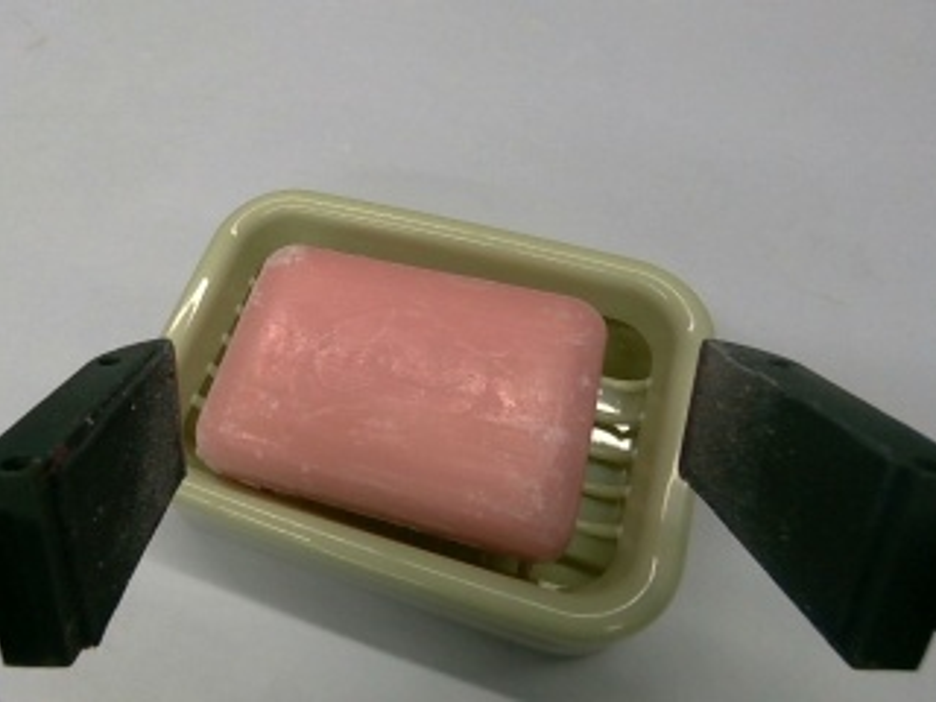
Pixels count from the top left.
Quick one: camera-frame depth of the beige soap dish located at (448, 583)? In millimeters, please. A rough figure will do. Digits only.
120
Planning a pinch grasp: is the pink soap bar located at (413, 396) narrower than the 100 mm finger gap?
yes
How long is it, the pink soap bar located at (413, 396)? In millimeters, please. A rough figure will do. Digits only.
74
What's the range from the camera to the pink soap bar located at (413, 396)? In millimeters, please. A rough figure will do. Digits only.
123
